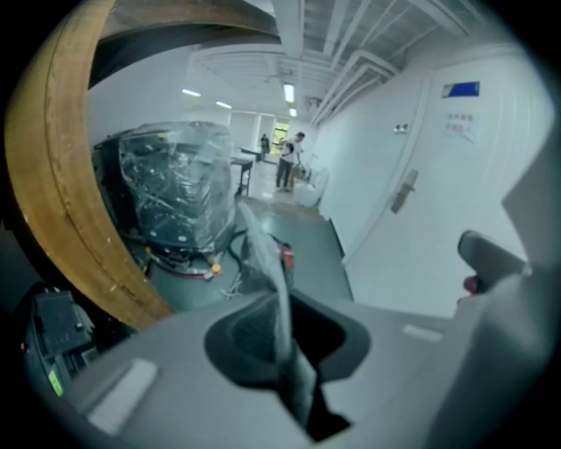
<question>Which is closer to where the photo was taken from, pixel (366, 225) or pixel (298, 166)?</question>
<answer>pixel (366, 225)</answer>
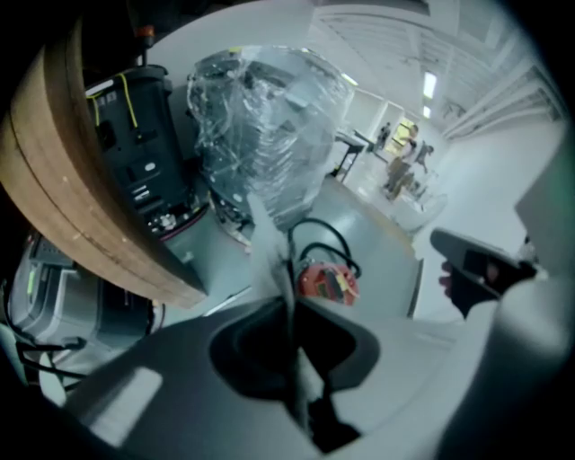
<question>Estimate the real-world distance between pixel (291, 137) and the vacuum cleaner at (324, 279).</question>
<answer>52.9 cm</answer>
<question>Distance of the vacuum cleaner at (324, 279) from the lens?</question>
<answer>45.1 cm</answer>
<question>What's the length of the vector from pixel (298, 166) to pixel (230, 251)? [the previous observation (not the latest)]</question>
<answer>314.2 cm</answer>
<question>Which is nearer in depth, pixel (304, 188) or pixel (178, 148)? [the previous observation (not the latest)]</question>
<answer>pixel (178, 148)</answer>
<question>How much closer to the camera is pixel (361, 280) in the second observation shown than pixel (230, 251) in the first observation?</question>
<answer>21.8 cm</answer>
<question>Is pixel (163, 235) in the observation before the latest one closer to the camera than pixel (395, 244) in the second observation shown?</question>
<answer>yep</answer>
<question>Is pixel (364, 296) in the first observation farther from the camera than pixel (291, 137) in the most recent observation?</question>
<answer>yep</answer>
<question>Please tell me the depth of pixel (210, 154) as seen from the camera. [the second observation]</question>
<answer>53.1 cm</answer>
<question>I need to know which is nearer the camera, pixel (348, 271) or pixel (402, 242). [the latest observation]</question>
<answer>pixel (348, 271)</answer>
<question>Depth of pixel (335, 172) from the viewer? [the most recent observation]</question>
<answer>188.7 cm</answer>
